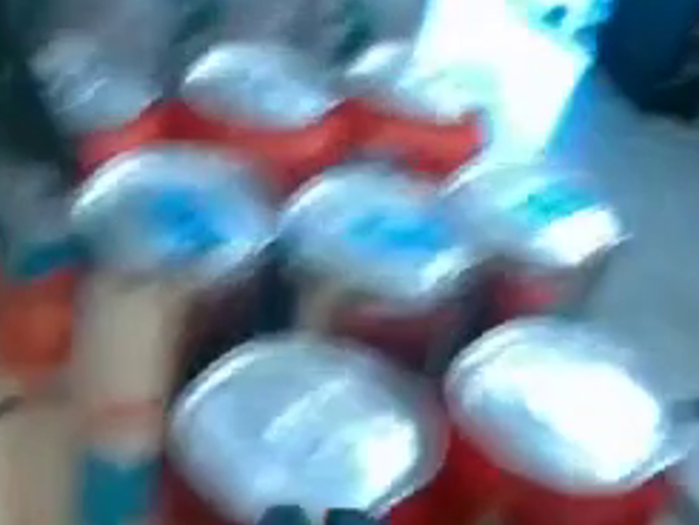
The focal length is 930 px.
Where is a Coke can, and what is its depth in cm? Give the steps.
Pixel: (258, 92)
Endpoints: (192, 66), (340, 152)
Apparent size = √((340 − 192)² + (152 − 66)²) = 171 px
Real size ≈ 6.1 cm
Depth = focal length × real size / apparent size = 930 × 6.1 / 171 = 33.2 cm
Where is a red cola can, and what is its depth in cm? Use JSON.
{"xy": [569, 437], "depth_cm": 21.3}
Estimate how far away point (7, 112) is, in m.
0.245
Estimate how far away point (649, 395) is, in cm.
23.0
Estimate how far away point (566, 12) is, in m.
3.805
